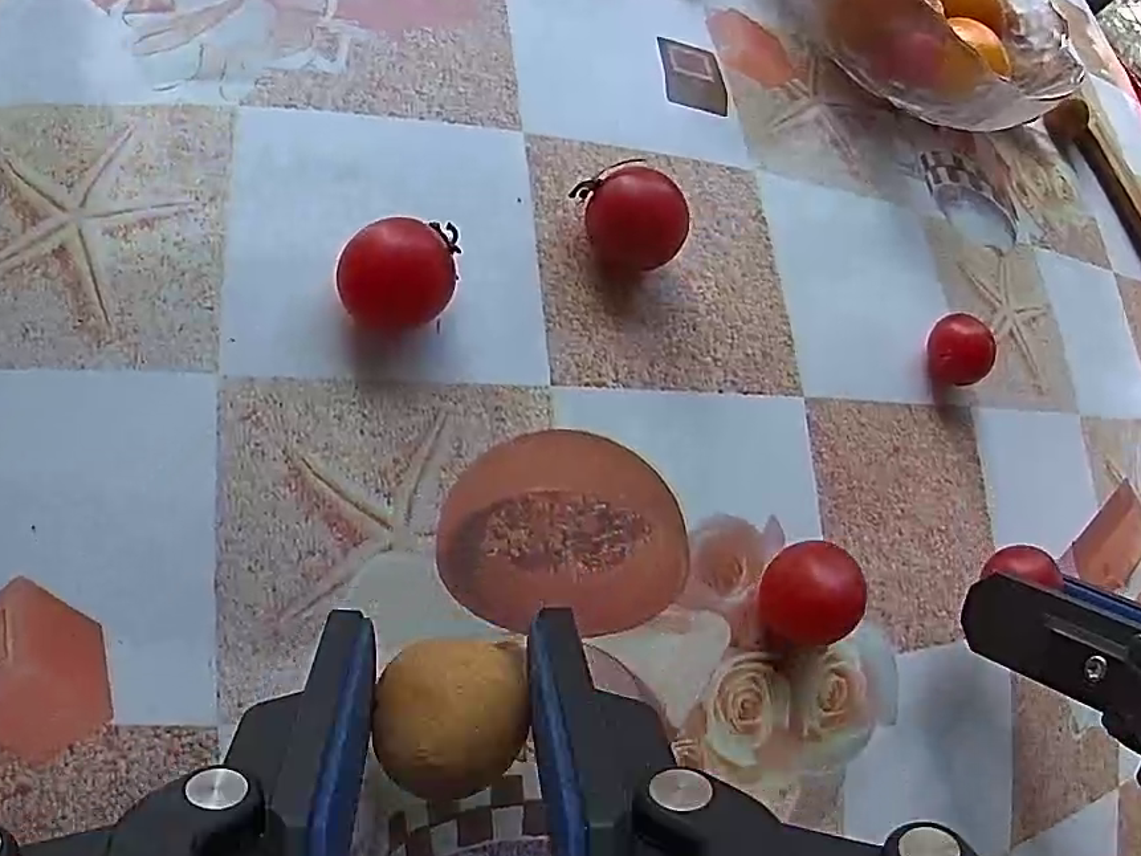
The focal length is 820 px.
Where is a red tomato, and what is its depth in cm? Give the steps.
Position in the image: (395, 274)
Edge pixels: (335, 273), (456, 273)
Span in pixels = 456 - 335 = 121 px
Physical span ≈ 2.2 cm
Distance = focal length * physical span / span in pixels = 820 * 2.2 / 121 = 14.9 cm
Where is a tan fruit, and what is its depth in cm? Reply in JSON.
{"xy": [455, 710], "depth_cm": 10.5}
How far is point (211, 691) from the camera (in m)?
0.132
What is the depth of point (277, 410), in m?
0.150
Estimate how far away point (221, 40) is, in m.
0.171
